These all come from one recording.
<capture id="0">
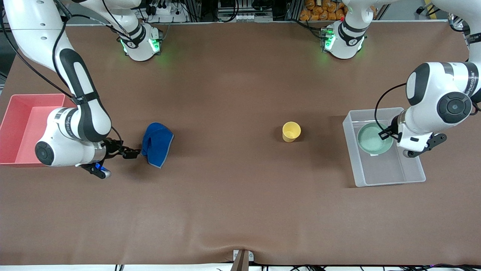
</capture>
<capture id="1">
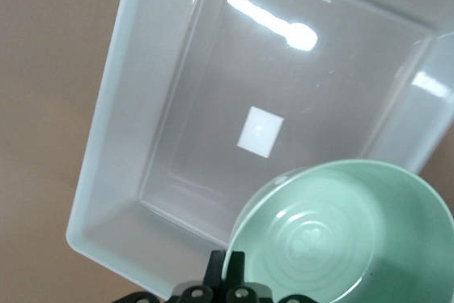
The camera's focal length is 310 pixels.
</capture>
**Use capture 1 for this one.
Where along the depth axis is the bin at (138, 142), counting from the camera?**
339 millimeters

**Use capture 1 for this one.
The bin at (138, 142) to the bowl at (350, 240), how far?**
242 millimeters

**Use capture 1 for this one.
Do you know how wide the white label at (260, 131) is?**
36 millimeters

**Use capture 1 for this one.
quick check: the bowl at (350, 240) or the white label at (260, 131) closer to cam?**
the bowl

